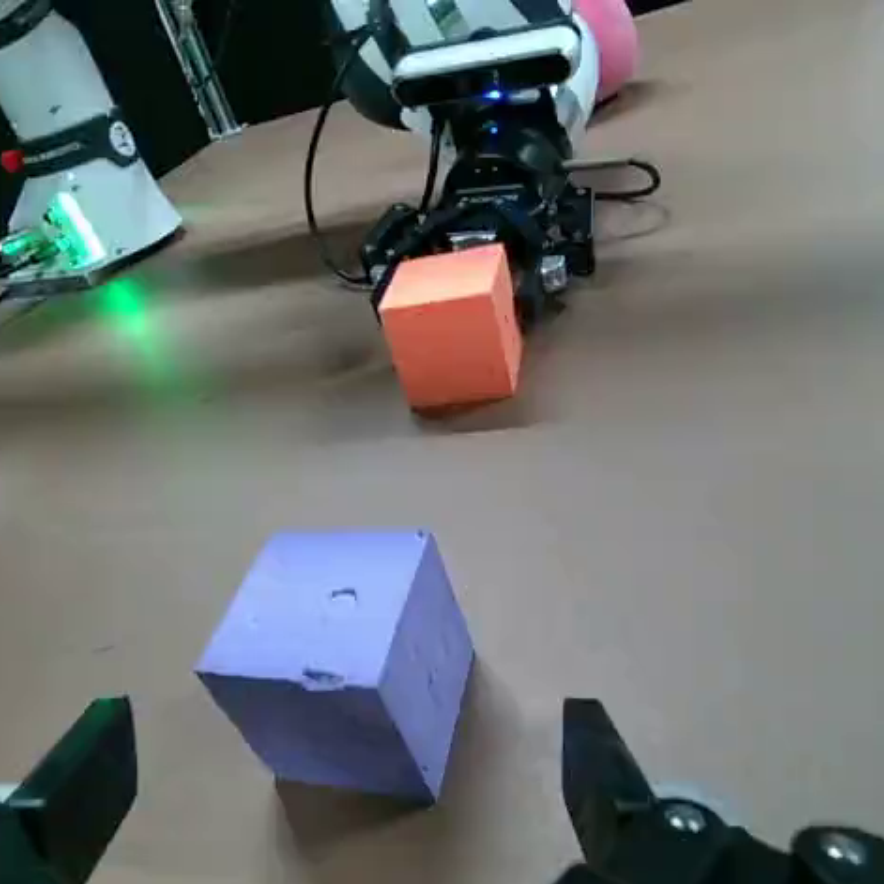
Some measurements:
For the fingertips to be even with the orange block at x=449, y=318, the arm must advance 9 in.
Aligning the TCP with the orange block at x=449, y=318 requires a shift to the right.
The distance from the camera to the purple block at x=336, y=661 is 8 in.
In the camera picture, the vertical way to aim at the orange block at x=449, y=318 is up.
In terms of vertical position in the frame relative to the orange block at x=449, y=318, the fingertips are further down.
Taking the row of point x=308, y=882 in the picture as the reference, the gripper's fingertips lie above it.
